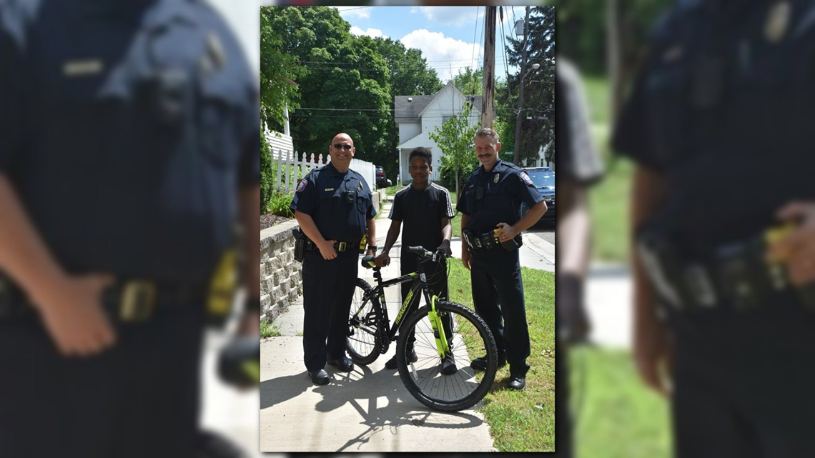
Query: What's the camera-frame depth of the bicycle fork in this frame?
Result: Depth: 480 cm.
